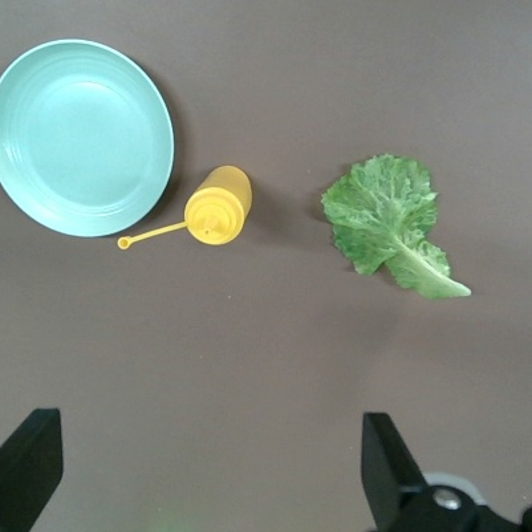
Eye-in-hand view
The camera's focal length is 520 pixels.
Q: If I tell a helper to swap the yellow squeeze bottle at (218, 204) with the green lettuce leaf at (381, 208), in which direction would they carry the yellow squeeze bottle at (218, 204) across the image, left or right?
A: right
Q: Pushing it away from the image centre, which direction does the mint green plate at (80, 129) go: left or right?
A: left
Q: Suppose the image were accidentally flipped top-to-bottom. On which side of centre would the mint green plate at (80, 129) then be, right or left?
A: left
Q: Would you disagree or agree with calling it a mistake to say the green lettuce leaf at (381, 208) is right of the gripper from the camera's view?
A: disagree
